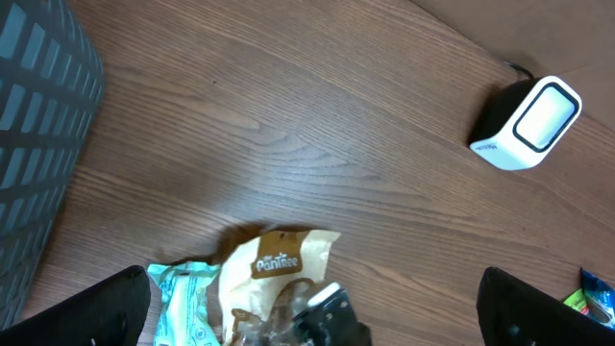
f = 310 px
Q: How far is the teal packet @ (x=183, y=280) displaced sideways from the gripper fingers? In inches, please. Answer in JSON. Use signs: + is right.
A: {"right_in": -5.5}
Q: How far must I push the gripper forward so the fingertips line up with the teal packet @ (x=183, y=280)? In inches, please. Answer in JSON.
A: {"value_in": 7.2}
